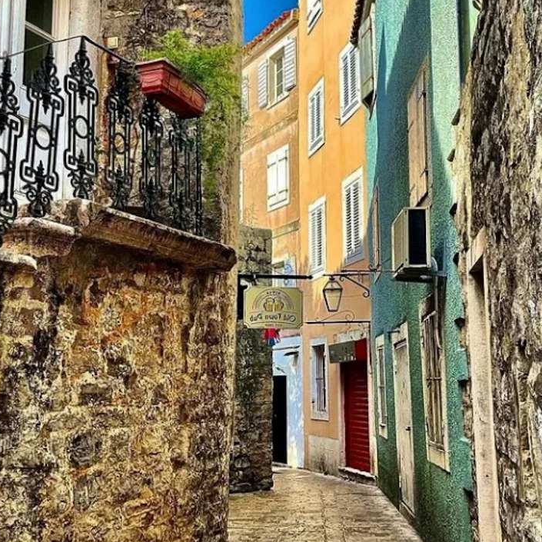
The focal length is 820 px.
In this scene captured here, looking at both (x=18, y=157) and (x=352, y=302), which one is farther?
(x=352, y=302)

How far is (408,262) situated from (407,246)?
0.51 feet

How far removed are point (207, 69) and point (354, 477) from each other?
1060 centimetres

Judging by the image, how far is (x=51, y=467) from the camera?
4212 millimetres

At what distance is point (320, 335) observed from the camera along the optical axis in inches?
701

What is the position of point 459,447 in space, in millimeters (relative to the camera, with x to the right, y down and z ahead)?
(1497, 1397, 6569)

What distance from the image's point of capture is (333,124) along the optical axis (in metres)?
17.5

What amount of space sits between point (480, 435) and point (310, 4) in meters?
16.0

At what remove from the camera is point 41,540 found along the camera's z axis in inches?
163

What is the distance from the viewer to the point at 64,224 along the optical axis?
4.33m

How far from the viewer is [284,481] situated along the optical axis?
602 inches

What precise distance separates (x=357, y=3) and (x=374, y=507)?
8183 millimetres

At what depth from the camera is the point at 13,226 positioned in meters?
4.13

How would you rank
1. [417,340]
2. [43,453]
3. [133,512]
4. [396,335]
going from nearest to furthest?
[43,453] → [133,512] → [417,340] → [396,335]

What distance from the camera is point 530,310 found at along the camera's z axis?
315 cm

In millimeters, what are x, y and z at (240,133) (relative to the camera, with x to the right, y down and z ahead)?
(-271, -1215, 7238)

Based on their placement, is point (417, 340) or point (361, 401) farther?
point (361, 401)

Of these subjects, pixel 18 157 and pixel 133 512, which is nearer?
pixel 133 512

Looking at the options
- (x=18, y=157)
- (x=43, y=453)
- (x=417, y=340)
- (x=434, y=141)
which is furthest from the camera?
(x=417, y=340)

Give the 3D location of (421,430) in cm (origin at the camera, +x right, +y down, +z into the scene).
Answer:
(164, 174, 902)

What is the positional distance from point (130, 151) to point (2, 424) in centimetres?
279

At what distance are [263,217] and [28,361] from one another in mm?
18082

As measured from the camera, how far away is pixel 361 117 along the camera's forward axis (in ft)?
51.1
